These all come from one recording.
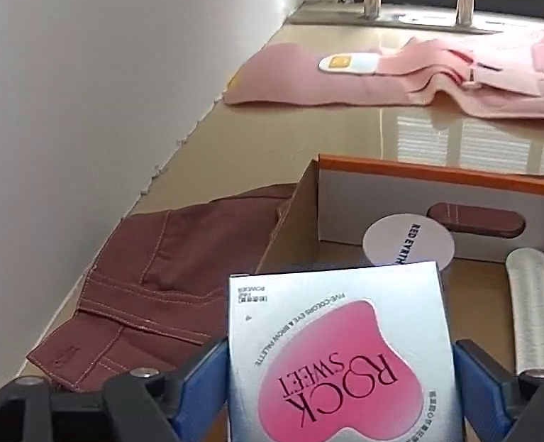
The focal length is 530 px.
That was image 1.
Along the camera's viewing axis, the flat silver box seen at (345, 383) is 13.3 cm out.
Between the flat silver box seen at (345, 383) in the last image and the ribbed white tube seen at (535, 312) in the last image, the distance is 21.6 cm.
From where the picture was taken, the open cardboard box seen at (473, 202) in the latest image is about 32.9 cm away.
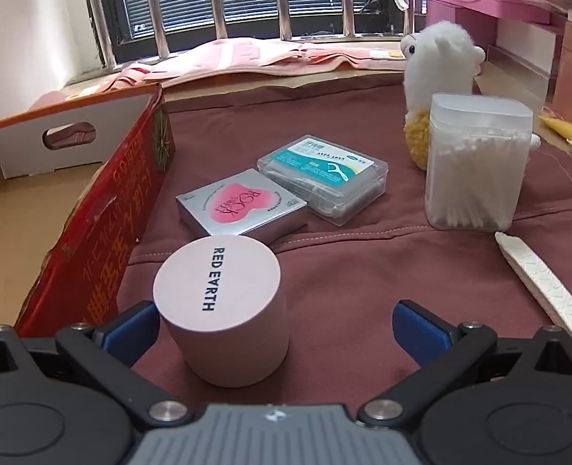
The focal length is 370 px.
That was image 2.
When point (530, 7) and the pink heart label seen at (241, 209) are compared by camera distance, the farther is point (530, 7).
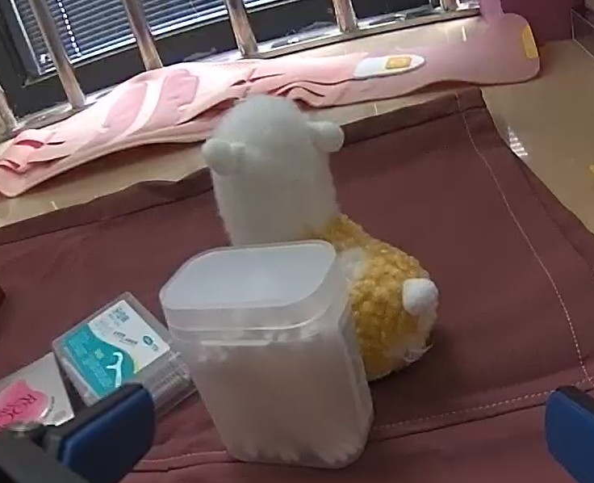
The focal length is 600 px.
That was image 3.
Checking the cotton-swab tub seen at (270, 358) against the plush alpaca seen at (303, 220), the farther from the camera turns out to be the plush alpaca.
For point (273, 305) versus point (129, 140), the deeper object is point (129, 140).
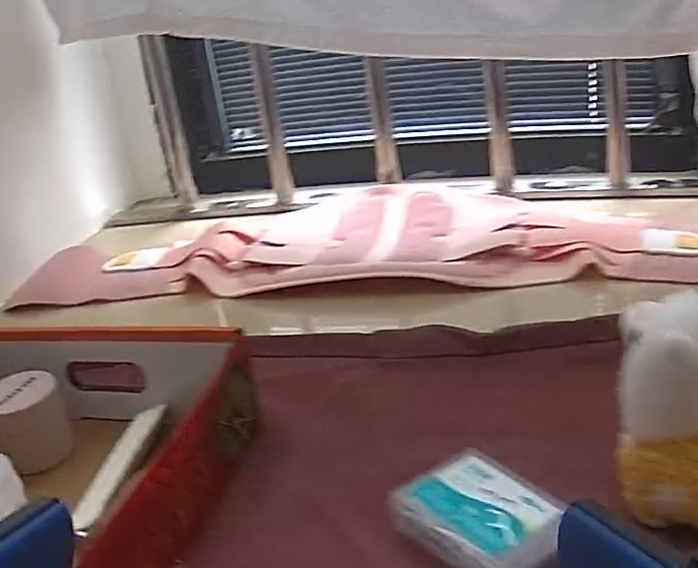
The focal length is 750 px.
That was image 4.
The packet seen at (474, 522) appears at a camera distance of 33.9 cm.
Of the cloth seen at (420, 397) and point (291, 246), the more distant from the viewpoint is point (291, 246).
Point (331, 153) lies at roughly 92.4 cm from the camera.
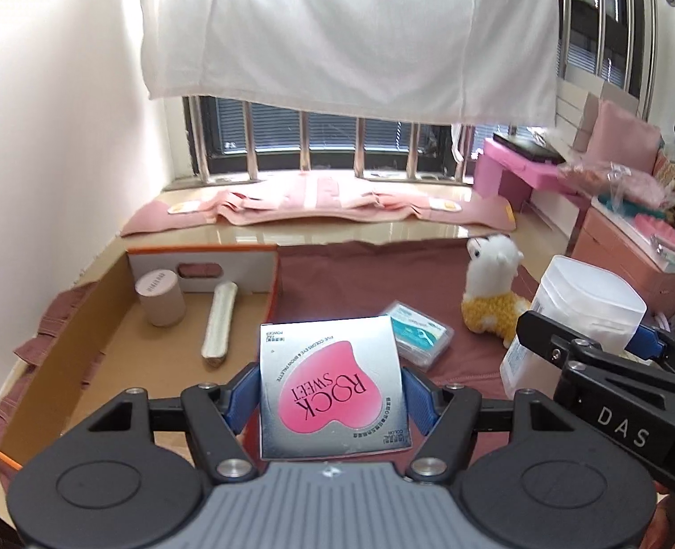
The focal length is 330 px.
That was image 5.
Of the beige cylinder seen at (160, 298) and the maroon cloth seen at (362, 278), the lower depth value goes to the beige cylinder.
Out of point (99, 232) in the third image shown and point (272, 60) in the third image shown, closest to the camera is point (99, 232) in the third image shown.
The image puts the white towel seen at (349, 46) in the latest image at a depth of 57.0 cm.
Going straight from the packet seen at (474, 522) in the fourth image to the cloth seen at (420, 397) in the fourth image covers 14.9 cm.
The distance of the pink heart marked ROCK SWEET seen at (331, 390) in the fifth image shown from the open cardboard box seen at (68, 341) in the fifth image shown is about 32.2 cm.
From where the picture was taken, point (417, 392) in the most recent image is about 11.9 cm away.
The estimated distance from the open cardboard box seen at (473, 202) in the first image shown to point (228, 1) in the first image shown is 39.9 cm.
